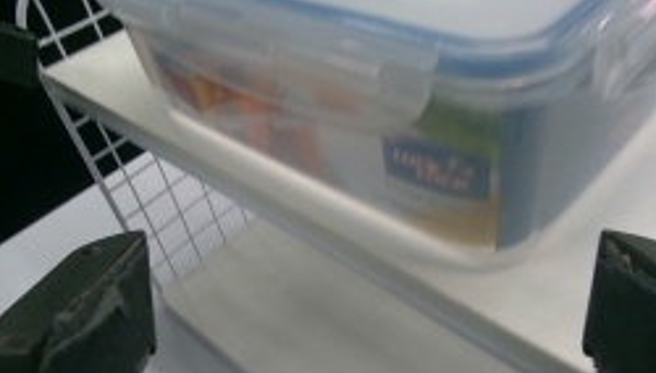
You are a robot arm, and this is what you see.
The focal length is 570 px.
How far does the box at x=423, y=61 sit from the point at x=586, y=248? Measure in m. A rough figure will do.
My estimate is 0.08 m.
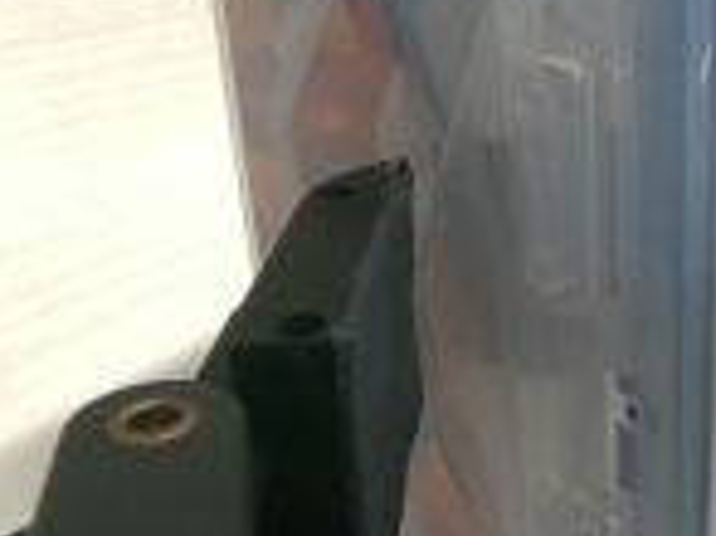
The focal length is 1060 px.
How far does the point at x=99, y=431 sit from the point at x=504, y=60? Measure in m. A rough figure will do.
My estimate is 0.06 m.
